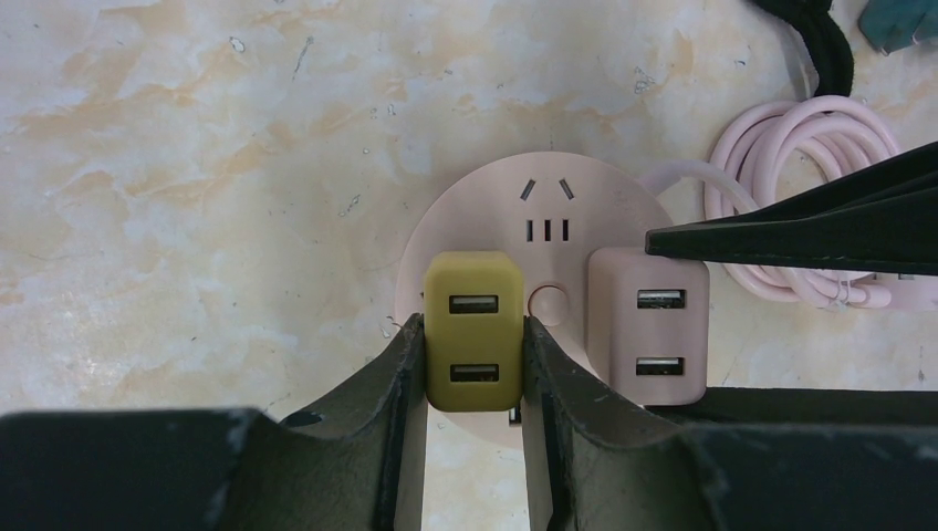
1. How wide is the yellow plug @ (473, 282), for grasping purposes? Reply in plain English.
A gripper closing on the yellow plug @ (473, 282) needs an opening of about 0.025 meters.
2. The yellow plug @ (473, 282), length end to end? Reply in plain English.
Measured along its longest side, the yellow plug @ (473, 282) is about 0.041 meters.
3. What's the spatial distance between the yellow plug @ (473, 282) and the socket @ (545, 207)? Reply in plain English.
The yellow plug @ (473, 282) and the socket @ (545, 207) are 0.055 meters apart.
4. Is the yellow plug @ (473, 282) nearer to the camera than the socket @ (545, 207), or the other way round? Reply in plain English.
From the camera's viewpoint, the closer of the socket @ (545, 207) and the yellow plug @ (473, 282) is the yellow plug.
